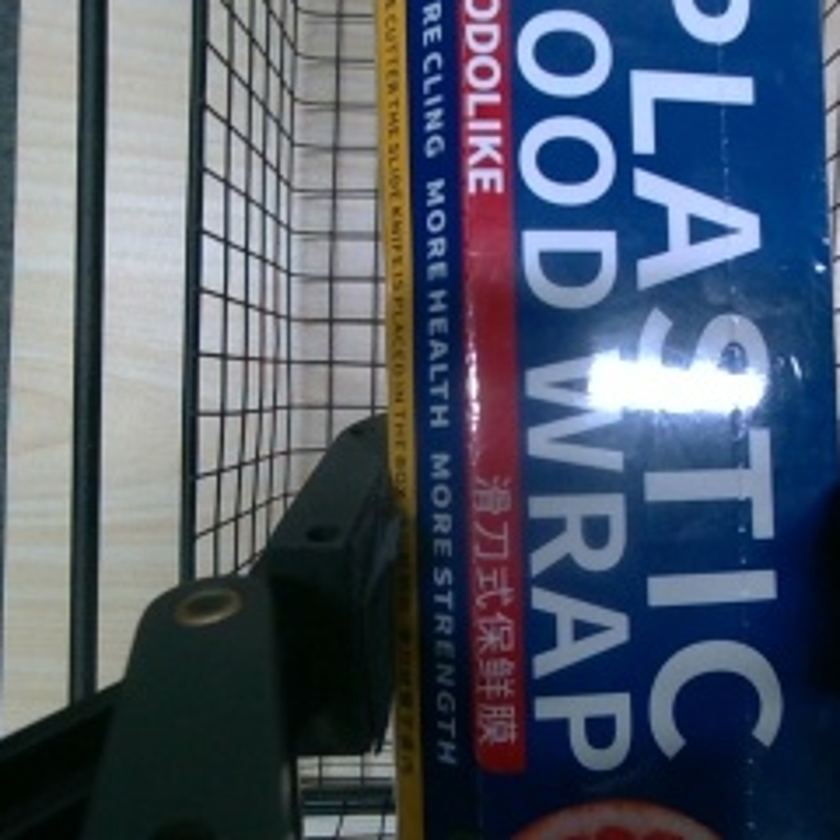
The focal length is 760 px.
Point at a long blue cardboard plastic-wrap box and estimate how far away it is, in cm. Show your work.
Location: (603, 204)
Endpoints: (394, 424), (835, 411)
Apparent size = √((835 − 394)² + (424 − 411)²) = 441 px
Actual size ≈ 4.4 cm
Depth = focal length × actual size ÷ apparent size = 760 × 4.4 ÷ 441 = 7.6 cm
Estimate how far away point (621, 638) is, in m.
0.071
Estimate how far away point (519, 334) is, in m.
0.071
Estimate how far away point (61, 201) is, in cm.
22.5
